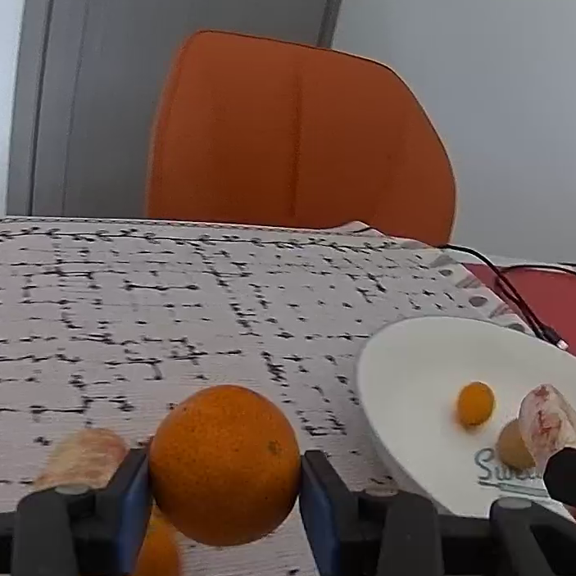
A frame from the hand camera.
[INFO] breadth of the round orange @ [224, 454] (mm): 34
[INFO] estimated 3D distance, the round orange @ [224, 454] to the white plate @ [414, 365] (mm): 233
